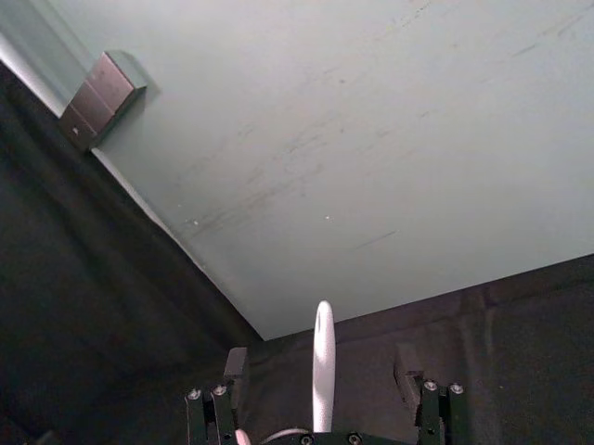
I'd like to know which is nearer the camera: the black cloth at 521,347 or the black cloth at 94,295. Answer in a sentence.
The nearer to the camera, of the black cloth at 521,347 and the black cloth at 94,295, is the black cloth at 521,347.
